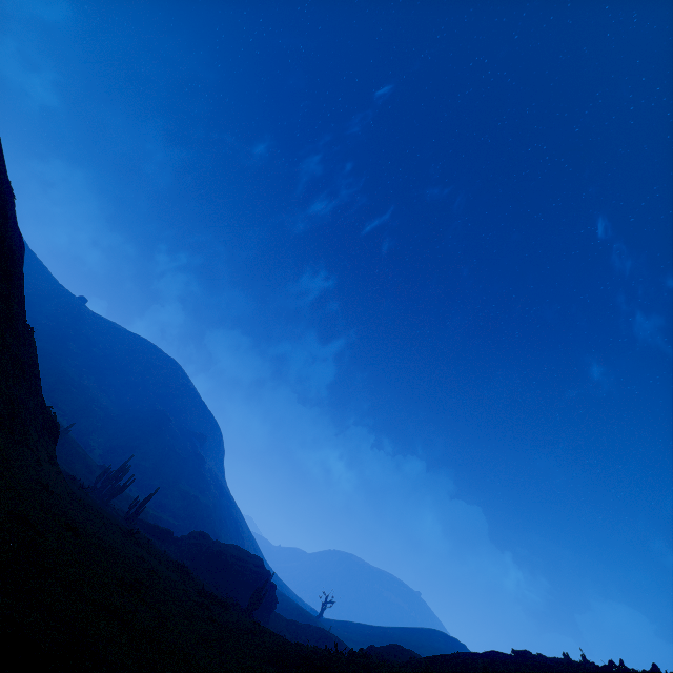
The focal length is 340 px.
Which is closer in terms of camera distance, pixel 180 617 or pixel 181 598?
pixel 180 617

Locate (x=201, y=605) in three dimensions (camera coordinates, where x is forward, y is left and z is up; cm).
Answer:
(1383, 555, -1104)

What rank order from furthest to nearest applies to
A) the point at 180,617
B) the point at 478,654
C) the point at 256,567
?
the point at 256,567
the point at 478,654
the point at 180,617

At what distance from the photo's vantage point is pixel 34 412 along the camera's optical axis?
16.3 m

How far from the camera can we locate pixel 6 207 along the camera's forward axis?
1358 cm

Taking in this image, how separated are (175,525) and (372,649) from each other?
186ft

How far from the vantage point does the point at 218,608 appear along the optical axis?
1720 centimetres

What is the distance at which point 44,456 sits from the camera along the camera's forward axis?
611 inches

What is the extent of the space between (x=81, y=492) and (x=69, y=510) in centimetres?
1736

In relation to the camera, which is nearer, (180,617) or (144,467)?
(180,617)

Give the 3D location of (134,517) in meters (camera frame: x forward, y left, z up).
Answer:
(33.97, 20.43, -18.31)

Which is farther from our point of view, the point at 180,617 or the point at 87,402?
the point at 87,402

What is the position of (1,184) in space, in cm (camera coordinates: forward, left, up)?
(1291, 1285, 583)

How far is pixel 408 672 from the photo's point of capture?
10.3 metres

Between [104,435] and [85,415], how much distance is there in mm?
5899

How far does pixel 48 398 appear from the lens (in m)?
68.2

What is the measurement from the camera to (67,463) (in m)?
49.2

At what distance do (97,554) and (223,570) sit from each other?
3710 centimetres

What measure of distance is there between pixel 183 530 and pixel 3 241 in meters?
70.5

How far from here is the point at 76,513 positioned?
13773 mm

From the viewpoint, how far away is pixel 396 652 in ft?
83.4

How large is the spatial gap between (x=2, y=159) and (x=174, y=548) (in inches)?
1684

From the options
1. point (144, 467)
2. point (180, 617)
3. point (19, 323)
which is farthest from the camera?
point (144, 467)
